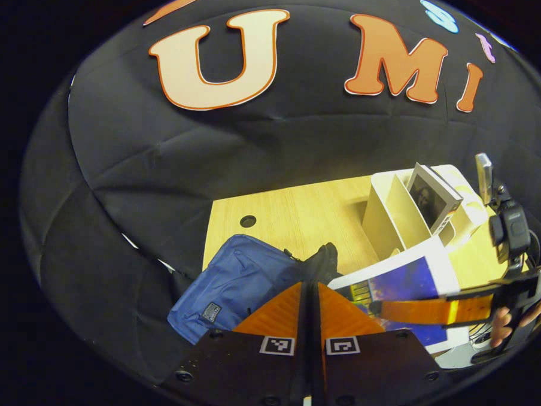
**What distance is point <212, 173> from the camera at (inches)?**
22.1 inches

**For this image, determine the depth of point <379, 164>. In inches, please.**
22.9 inches

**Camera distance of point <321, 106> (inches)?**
15.8 inches

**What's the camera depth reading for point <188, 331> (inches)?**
10.0 inches

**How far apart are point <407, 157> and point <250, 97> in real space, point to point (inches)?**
23.2 inches

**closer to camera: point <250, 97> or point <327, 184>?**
point <250, 97>

